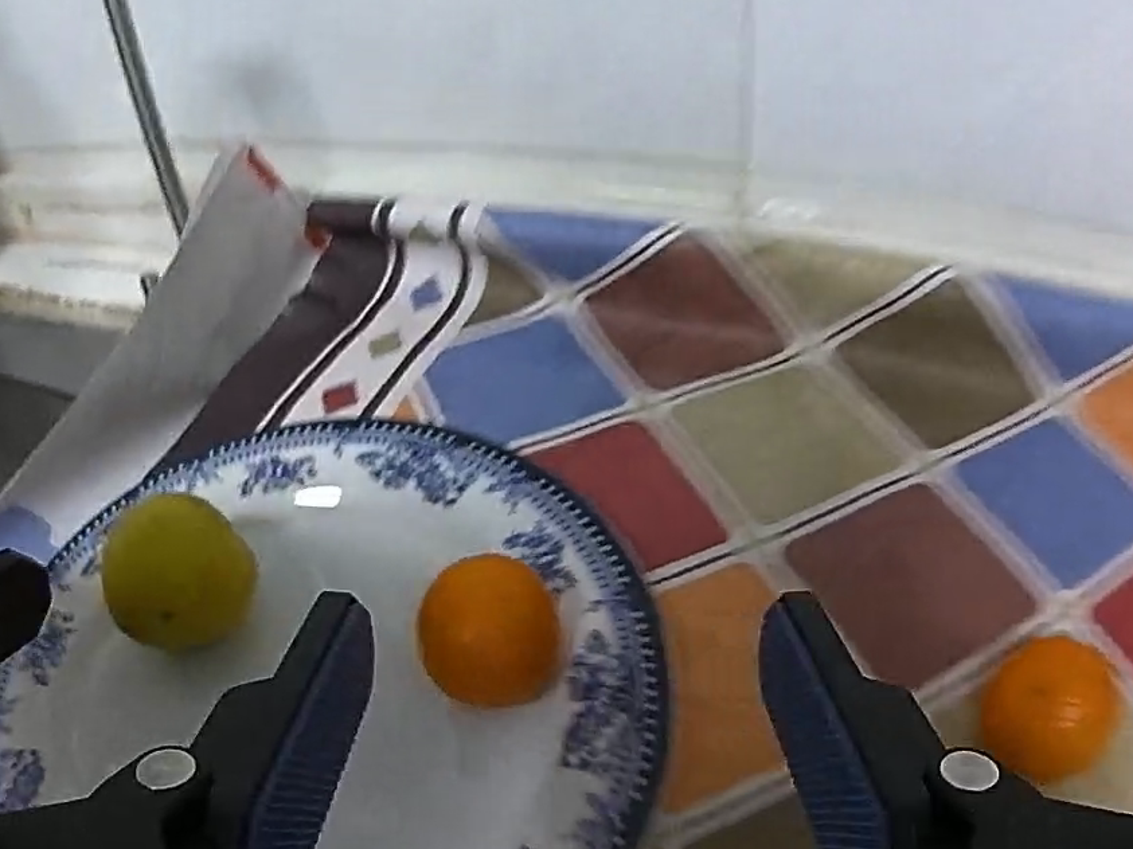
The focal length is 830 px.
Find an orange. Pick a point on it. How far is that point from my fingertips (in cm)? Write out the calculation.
Where the fingertips would meet: at (573, 612), depth ≈ 12.9 cm
Orange: at (491, 630), depth ≈ 20.9 cm
Forward = object depth − fingertip depth = 20.9 − 12.9 = 8.0 cm
Right of the fingertips ≈ -2.1 cm
Down from the fingertips ≈ 2.7 cm
Distance = √(forward² + right² + down²) = √(8.0² + (-2.1)² + 2.7²) = 8.7 cm
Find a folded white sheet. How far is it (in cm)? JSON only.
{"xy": [179, 388], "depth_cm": 32.3}
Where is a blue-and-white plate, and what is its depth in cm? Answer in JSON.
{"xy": [622, 751], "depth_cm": 19.9}
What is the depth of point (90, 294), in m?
0.423
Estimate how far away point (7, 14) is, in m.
0.385
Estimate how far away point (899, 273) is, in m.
0.309
